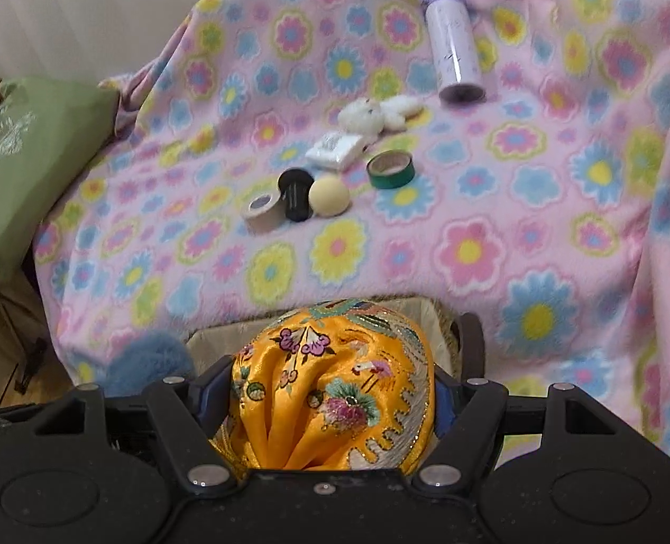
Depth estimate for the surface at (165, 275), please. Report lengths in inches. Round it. Somewhere near 16 in.
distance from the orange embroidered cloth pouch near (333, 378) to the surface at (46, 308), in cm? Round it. It comes to 59 cm.
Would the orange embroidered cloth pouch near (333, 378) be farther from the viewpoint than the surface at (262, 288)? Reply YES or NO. NO
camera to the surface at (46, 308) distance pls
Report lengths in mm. 494 mm from the camera.
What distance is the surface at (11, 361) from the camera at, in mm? Approximately 1385 mm.
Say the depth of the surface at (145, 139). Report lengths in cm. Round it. The surface at (145, 139) sits about 65 cm away.
